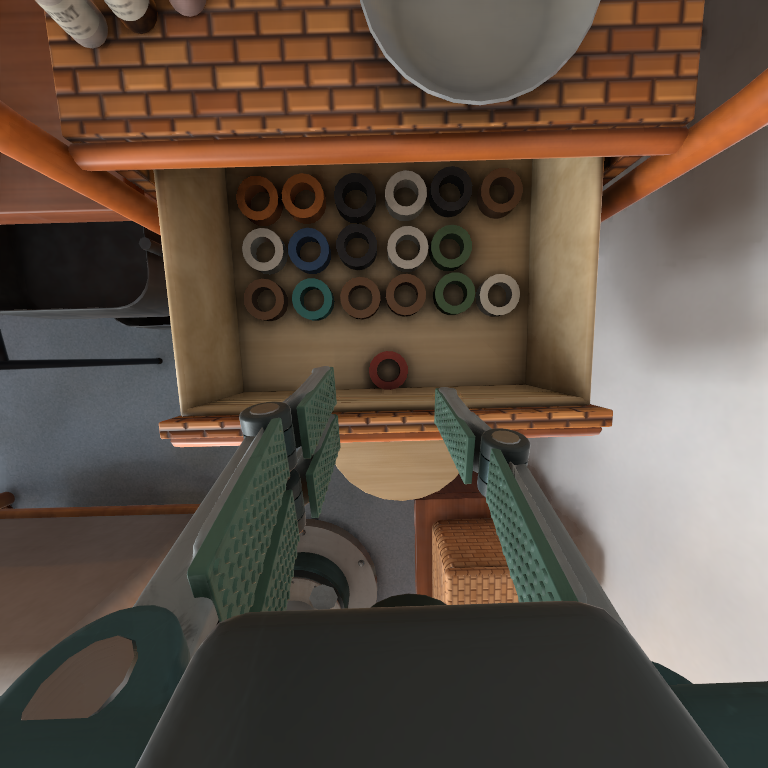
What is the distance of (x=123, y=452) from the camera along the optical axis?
1.080m

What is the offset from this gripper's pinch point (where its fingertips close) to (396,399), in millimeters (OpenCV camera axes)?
(10, -8, 95)

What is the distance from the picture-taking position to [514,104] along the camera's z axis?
18.6cm

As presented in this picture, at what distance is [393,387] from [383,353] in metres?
0.042

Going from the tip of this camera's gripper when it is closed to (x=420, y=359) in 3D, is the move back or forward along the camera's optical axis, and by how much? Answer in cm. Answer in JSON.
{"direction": "forward", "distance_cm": 17.3}

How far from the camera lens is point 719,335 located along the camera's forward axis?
313 mm

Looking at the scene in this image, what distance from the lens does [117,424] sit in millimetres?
1068

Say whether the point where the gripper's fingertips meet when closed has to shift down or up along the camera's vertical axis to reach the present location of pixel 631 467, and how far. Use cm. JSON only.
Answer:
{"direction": "down", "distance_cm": 10.3}

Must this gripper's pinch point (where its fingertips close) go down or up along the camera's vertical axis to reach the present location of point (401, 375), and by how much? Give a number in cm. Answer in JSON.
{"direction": "up", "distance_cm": 3.3}

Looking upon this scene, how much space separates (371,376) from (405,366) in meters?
0.042

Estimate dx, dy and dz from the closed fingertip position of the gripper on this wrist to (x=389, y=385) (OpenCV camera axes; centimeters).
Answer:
(0.5, -2.1, 16.1)

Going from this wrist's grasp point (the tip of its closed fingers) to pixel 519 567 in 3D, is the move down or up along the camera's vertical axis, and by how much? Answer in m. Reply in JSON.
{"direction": "down", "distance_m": 0.031}

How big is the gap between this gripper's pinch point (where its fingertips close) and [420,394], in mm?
127

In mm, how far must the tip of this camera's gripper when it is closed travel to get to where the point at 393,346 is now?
184

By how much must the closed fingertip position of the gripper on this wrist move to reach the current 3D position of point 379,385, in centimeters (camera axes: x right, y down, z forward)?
(-0.7, -2.1, 16.1)

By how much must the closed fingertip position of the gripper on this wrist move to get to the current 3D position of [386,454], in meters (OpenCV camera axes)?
(0.003, 0.117, 0.391)

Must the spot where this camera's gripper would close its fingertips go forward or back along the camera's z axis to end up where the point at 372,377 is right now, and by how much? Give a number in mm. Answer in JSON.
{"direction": "forward", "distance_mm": 160}

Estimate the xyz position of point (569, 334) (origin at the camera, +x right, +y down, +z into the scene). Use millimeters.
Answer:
(174, -46, 266)

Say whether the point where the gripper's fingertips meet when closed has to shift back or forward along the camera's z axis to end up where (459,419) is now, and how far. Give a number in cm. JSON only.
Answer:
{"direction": "back", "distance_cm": 3.0}

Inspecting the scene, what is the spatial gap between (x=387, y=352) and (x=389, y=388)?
42mm
